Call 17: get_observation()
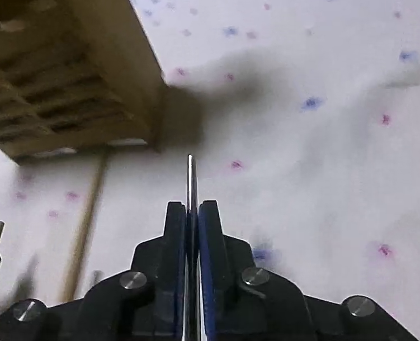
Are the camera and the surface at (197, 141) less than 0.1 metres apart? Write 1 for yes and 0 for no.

0

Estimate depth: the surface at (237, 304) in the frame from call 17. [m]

0.073

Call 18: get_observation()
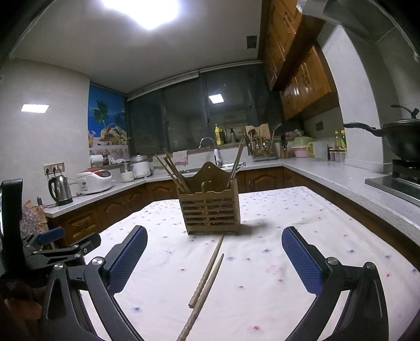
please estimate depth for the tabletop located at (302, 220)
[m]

0.372

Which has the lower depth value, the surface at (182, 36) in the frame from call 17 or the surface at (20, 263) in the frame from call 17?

surface at (20, 263) in the frame from call 17

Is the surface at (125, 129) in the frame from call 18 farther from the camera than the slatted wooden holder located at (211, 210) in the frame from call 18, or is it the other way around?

surface at (125, 129) in the frame from call 18

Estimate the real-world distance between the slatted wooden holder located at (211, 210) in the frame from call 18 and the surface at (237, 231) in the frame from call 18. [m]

0.086

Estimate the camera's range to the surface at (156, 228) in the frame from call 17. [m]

0.191

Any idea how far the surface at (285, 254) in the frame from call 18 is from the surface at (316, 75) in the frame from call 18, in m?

1.153

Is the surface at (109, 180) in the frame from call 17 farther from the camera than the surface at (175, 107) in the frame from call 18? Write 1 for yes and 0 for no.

0

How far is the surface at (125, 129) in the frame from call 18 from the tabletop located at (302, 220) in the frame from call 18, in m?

2.738

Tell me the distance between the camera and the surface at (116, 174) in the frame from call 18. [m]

1.820

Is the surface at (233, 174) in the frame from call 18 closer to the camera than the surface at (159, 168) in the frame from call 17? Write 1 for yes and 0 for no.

0

